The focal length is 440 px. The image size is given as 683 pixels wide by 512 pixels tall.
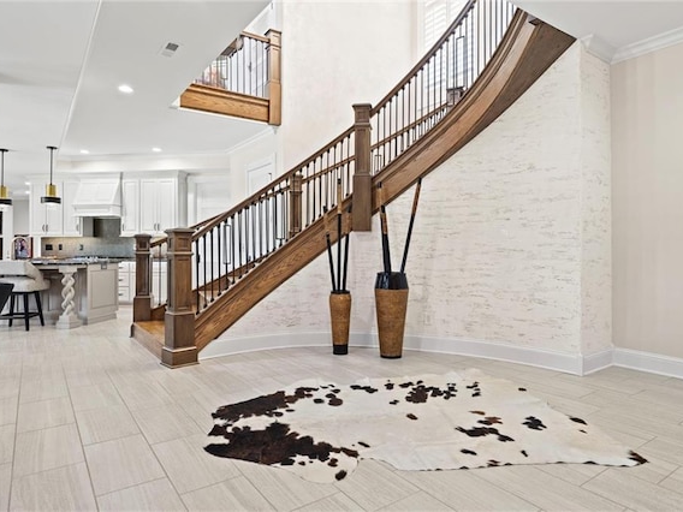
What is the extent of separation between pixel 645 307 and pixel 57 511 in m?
4.13

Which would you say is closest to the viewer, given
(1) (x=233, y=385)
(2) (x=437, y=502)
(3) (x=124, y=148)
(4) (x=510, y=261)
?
(2) (x=437, y=502)

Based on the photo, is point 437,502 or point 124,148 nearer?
point 437,502

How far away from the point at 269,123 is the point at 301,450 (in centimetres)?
512

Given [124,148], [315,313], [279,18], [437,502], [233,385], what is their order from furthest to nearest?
[124,148] → [279,18] → [315,313] → [233,385] → [437,502]

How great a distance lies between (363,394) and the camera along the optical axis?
304 centimetres

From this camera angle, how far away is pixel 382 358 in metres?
4.13

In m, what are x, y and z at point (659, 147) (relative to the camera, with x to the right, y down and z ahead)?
(2.58, -0.88, 3.55)

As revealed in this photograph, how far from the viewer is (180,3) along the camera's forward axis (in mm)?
3368

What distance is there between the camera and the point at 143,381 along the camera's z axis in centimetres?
346

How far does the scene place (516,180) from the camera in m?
3.96

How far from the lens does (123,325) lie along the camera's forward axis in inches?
246

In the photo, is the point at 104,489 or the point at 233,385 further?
the point at 233,385

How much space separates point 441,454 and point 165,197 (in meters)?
7.84

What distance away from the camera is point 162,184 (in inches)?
340

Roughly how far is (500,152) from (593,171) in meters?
0.79

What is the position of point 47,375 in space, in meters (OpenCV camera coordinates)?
(-2.40, 0.98, 3.66)

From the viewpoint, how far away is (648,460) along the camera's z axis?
205 cm

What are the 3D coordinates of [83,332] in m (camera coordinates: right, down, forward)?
(-3.27, 0.97, 5.69)

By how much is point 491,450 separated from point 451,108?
3.23 metres

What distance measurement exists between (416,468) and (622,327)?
109 inches

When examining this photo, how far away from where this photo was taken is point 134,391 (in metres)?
3.22

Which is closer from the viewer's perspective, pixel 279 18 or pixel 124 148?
pixel 279 18
